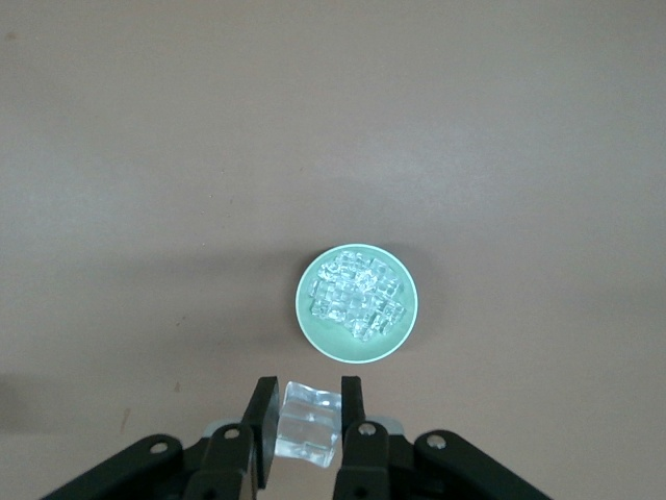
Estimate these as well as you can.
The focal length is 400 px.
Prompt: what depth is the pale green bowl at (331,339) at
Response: It's 47 cm away.

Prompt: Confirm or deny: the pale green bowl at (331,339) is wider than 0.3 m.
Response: no

